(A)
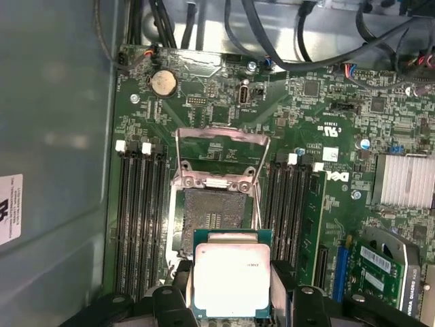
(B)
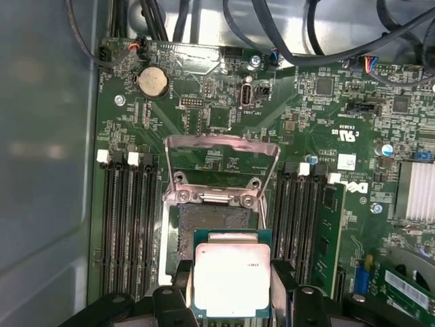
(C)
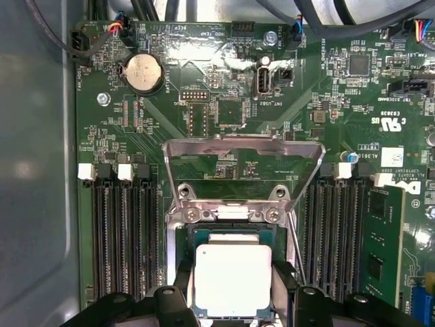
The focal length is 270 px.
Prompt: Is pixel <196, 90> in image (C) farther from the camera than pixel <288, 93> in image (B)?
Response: no

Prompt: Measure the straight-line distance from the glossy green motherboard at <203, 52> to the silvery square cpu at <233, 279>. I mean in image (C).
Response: ~13.0 centimetres

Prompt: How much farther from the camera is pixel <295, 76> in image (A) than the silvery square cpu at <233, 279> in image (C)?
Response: 7.5 centimetres

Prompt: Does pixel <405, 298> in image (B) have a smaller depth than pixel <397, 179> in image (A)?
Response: yes

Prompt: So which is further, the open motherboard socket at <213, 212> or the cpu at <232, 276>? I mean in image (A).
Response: the open motherboard socket

